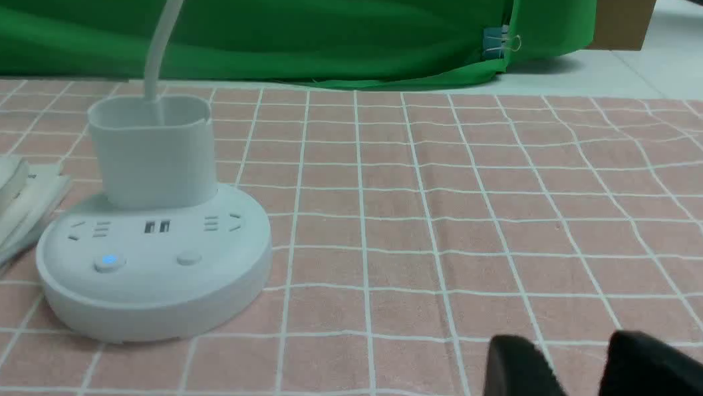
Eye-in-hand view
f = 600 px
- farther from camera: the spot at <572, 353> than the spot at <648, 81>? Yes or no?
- no
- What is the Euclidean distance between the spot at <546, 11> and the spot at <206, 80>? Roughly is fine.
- 36 cm
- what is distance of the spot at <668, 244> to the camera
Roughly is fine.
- 42 cm
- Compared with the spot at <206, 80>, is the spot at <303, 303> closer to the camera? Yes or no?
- yes
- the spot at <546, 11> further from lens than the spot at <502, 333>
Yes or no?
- yes
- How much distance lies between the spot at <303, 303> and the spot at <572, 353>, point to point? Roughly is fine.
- 15 cm
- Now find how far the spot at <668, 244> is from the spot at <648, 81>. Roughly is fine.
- 32 cm
